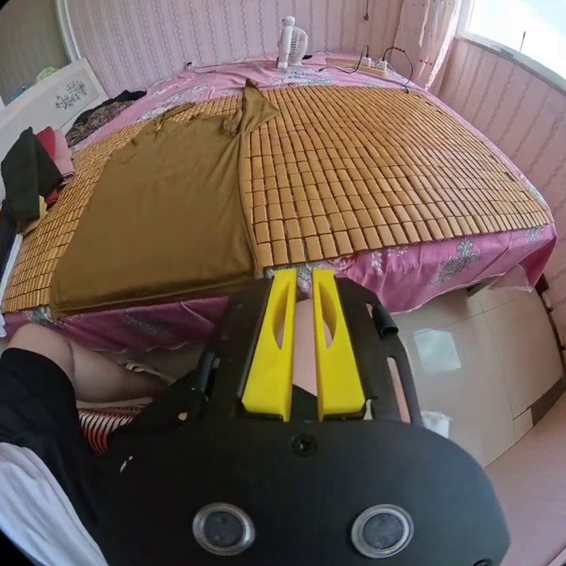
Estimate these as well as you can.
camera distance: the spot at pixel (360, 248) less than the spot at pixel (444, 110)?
Yep.
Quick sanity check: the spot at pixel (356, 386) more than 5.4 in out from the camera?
Nope.
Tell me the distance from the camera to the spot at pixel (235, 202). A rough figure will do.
About 15 in.
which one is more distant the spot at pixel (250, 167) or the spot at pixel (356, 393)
The spot at pixel (250, 167).
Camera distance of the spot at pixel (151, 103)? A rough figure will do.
About 32 in.
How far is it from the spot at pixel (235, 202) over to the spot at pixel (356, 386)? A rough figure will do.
About 15 in.
